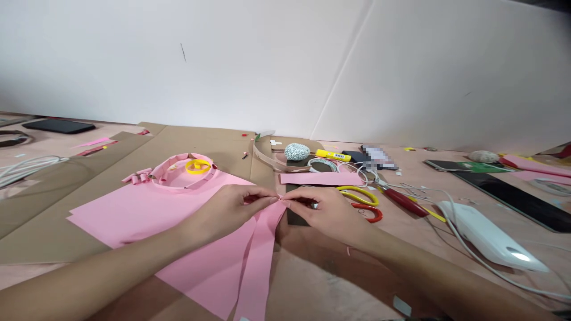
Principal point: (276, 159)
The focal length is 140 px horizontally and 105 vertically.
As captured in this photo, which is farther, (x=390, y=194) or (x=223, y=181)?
(x=390, y=194)

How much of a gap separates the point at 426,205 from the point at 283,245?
0.408 metres

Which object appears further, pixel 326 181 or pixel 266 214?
pixel 326 181

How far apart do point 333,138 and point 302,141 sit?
15.8 centimetres

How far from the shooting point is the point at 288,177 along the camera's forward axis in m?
0.367

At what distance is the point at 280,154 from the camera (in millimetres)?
470

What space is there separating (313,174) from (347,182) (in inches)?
3.68

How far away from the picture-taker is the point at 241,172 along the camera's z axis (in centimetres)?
36.0

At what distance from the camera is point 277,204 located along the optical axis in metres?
0.249

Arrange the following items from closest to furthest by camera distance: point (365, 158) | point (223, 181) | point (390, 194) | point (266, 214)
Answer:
point (266, 214) → point (223, 181) → point (390, 194) → point (365, 158)

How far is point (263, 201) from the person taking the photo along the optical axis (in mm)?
224

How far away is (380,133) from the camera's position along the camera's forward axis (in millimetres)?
676

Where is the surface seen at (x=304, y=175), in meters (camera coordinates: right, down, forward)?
(0.075, 0.056, 0.377)

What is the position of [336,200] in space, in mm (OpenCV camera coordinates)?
(84, 75, 196)

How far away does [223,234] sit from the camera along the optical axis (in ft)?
0.576

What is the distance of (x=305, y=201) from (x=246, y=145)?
12.34 inches

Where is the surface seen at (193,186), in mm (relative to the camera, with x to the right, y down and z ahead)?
(-172, 73, 294)

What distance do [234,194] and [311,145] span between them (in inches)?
17.26

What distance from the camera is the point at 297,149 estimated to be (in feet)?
1.364

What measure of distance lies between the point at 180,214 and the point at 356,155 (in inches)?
21.01

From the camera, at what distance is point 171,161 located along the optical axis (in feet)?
1.068

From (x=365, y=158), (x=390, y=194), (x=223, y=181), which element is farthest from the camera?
(x=365, y=158)

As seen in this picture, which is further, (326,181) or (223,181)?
(326,181)
